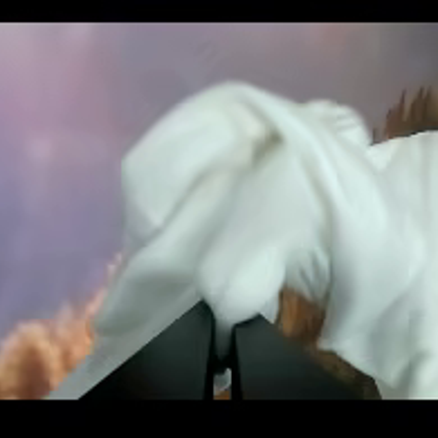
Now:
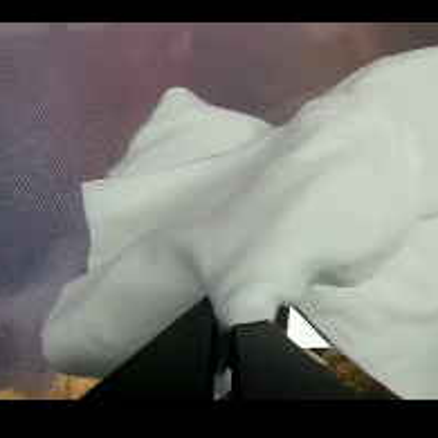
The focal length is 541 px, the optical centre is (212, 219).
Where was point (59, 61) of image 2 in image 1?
out of view
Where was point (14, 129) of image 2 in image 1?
out of view
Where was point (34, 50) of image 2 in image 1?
out of view
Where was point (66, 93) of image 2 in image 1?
out of view
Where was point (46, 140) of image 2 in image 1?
out of view
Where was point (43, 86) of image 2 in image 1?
out of view
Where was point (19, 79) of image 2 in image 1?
out of view
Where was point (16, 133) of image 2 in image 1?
out of view
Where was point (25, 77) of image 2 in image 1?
out of view
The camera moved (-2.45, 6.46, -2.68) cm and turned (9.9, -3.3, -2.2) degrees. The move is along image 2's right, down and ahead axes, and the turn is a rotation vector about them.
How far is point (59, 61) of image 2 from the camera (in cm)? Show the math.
Match in image 1: out of view, so can't triangulate
Depth by eye ≈ 26.7 cm
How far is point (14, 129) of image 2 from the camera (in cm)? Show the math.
Match in image 1: out of view, so can't triangulate
Depth by eye ≈ 25.8 cm
